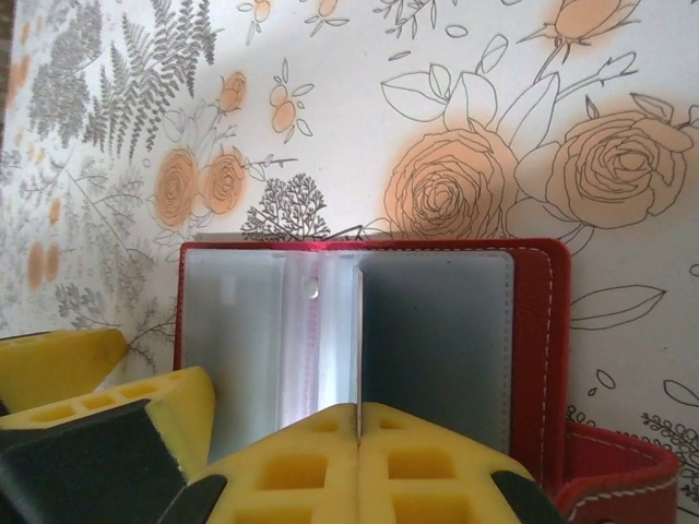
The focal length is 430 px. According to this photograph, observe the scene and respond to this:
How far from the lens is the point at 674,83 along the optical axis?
88 millimetres

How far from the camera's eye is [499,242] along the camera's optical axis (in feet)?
0.34

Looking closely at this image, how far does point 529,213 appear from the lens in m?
0.10

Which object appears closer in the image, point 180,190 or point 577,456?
point 577,456

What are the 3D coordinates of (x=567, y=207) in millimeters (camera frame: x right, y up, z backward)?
(50, 13, -99)

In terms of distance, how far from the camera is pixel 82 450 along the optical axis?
0.361ft

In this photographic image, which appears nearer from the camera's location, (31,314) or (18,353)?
(18,353)

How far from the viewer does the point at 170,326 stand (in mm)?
205

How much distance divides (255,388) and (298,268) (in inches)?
1.86

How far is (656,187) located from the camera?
0.290ft

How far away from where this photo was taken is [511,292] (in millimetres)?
100

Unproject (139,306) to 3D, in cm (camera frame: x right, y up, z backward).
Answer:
(-11.4, -2.4, -22.6)

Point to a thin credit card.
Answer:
(357, 338)

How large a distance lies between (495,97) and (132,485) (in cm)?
14.6

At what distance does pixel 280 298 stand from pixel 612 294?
0.10 m

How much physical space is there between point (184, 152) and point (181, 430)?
0.440 feet

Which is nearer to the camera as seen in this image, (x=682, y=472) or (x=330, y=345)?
(x=682, y=472)

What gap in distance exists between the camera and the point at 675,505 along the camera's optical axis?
0.268ft
